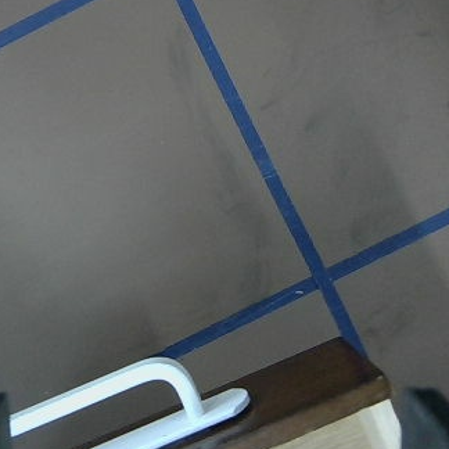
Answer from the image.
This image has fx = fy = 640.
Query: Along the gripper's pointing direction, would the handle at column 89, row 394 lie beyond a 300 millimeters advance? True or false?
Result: False.
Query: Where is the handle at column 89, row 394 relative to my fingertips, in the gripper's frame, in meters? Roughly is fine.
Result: Left: 0.04 meters, then down: 0.06 meters, then forward: 0.13 meters.
